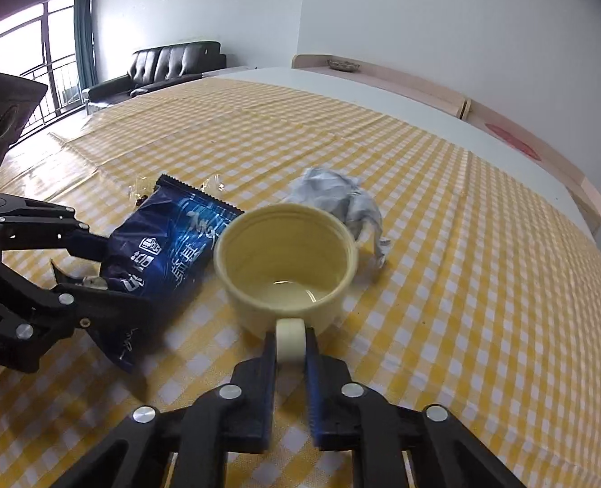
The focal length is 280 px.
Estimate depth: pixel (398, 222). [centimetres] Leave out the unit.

26.6

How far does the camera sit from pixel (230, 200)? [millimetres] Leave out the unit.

258

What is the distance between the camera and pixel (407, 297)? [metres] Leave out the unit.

0.194

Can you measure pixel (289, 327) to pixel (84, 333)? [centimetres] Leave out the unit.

13.5

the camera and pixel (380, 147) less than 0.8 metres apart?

yes

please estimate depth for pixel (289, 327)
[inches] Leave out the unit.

4.3

